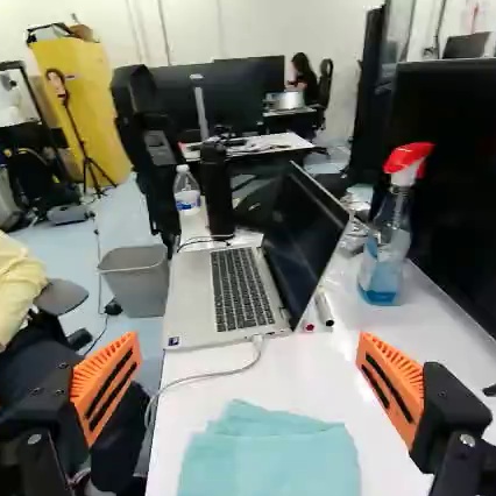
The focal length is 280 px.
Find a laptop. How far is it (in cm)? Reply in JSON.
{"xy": [231, 295], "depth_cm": 56.5}
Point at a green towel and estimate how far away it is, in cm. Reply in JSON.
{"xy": [268, 476], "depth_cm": 29.6}
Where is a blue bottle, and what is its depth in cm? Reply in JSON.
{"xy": [389, 238], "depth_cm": 46.8}
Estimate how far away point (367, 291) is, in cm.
52.5
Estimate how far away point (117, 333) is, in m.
1.571
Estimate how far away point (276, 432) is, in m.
0.338
